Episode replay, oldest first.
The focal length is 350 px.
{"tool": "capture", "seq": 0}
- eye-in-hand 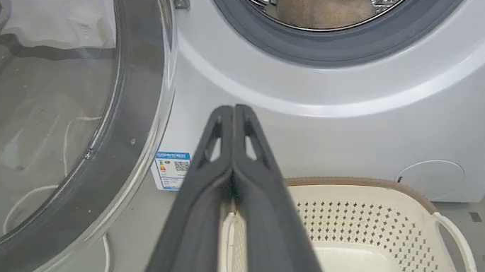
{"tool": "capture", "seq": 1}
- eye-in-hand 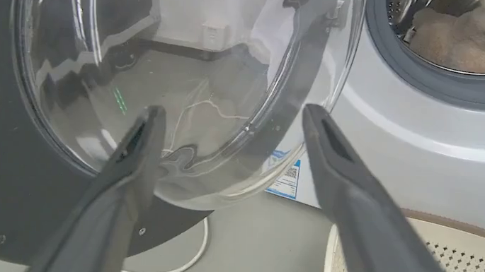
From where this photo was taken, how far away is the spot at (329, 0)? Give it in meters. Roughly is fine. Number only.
0.28
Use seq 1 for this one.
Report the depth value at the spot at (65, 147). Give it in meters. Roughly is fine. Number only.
0.24
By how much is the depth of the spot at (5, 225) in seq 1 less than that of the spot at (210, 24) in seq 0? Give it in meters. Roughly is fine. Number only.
0.21
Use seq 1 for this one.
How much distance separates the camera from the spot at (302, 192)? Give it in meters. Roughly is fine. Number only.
0.72
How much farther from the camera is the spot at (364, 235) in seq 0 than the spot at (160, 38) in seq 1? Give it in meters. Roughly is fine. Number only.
0.37
